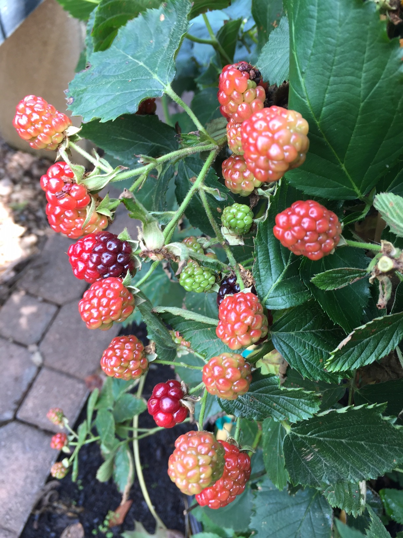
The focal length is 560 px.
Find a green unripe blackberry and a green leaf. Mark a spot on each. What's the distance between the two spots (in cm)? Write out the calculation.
Green unripe blackberry: pixel (197, 277), depth: about 22.3 cm
Green leaf: pixel (277, 261), depth: about 22.9 cm
Gap across the image: about 3.3 cm
Depth gap = 22.9 - 22.3 = 0.6 cm
Straight-line distance = sqrt(gap across the image^2 + depth gap^2) = sqrt(3.3^2 + 0.6^2) = 3.4 cm
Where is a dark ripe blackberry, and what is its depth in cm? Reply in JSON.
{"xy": [100, 256], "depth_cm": 21.1}
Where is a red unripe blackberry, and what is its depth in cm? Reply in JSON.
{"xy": [274, 142], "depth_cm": 17.0}
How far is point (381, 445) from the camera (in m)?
0.230
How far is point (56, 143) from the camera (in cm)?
23.2
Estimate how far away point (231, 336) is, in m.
0.203
